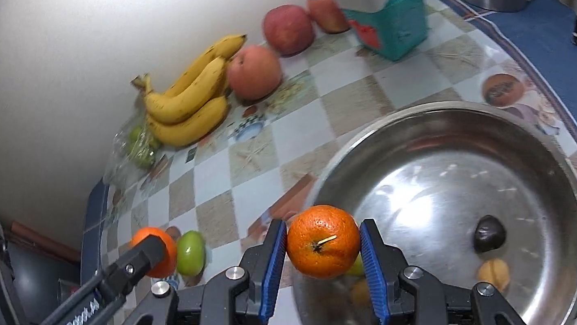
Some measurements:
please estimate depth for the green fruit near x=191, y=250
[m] 0.241 metres
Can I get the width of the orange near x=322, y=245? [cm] 3.4 centimetres
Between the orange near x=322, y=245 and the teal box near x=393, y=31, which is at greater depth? the teal box
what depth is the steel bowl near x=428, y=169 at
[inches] 7.9 inches
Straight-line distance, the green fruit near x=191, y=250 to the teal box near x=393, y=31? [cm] 32.0 centimetres
